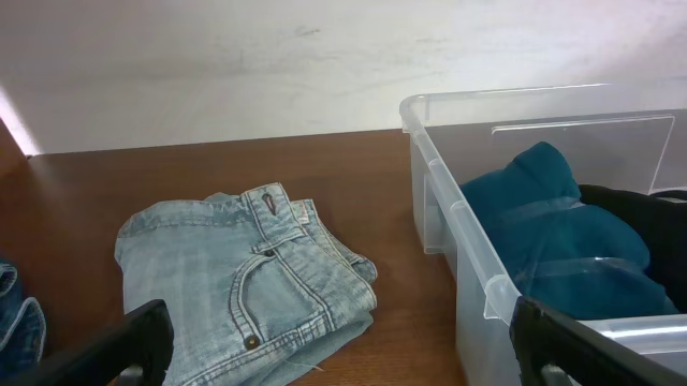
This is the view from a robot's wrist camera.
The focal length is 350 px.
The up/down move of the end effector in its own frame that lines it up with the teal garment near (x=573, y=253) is 3.0 in down.
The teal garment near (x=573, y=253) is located 8.9 in from the end effector's fingertips.
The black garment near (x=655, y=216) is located 12.8 in from the end effector's fingertips.
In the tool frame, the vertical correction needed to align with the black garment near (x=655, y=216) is 2.8 in down.
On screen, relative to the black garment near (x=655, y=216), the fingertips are lower.
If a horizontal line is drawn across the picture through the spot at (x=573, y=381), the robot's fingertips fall above it.
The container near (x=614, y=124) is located 15.7 in from the end effector's fingertips.
